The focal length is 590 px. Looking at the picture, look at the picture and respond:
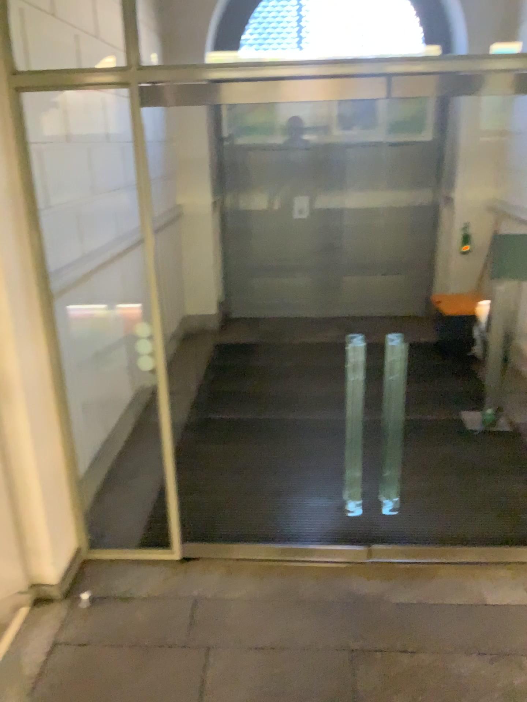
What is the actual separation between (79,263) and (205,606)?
2470 mm

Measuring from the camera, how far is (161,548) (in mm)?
3943

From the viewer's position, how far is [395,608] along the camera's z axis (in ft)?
11.3

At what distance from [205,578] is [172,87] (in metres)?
2.88

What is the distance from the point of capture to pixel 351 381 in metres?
3.47

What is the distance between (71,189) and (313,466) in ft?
9.44

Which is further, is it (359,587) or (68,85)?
(359,587)

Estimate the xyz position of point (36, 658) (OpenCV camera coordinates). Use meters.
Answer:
(-0.75, 1.04, 1.94)

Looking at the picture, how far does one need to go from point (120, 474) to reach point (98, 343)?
1121mm

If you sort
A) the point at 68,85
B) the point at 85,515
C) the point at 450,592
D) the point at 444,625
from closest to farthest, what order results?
the point at 68,85 → the point at 444,625 → the point at 450,592 → the point at 85,515

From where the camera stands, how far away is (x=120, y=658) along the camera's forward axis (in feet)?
10.4

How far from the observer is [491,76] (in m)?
2.88

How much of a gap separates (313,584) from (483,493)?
5.41 ft

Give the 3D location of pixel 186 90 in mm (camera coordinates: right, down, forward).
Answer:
(-383, -1280, 2979)

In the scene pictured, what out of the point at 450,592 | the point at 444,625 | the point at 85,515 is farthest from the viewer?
the point at 85,515

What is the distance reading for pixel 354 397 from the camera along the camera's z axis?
356 centimetres

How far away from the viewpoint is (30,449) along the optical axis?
3348 mm

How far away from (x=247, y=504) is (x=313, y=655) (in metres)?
1.44

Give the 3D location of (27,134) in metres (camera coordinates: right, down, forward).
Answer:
(-1.37, -1.22, 3.44)

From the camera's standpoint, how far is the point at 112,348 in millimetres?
4922

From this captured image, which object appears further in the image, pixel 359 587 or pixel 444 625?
pixel 359 587

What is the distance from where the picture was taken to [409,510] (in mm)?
4363
